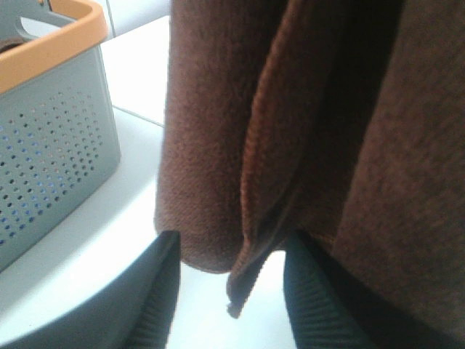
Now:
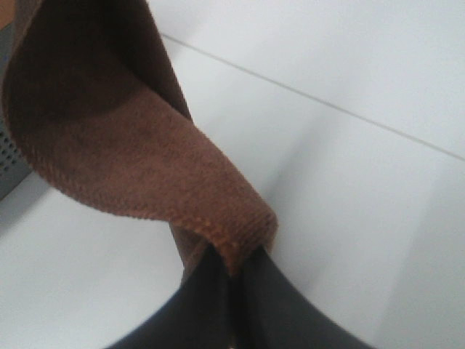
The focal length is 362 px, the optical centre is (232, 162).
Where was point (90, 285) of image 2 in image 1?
out of view
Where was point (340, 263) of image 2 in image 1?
out of view
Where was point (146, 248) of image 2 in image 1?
out of view
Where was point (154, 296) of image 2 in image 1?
out of view
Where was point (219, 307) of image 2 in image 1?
on the gripper
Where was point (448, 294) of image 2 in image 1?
out of view
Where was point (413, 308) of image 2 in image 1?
out of view
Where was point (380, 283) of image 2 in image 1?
out of view
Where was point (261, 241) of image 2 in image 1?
on the gripper
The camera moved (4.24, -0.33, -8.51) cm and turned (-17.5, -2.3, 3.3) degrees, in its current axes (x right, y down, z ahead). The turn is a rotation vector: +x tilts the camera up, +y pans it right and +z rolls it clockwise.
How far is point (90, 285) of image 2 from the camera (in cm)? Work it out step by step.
Match in image 1: out of view, so can't triangulate
Estimated depth: about 38.1 cm
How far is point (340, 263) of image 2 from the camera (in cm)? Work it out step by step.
Match in image 1: out of view, so can't triangulate
Estimated depth: about 37.4 cm
